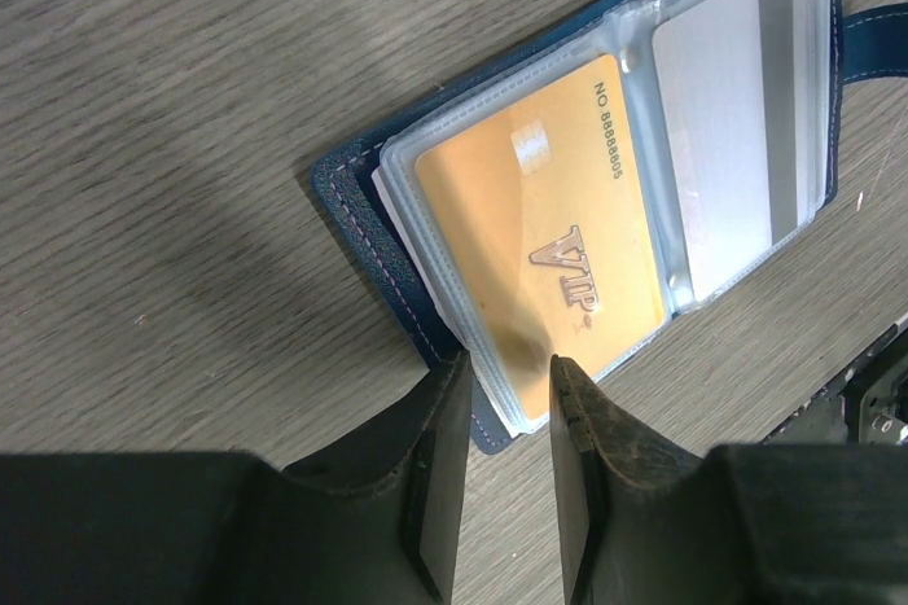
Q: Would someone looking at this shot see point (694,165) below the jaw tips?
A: nope
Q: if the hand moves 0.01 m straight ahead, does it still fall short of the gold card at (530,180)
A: yep
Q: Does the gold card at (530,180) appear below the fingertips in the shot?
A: nope
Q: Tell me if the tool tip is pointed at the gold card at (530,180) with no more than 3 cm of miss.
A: nope
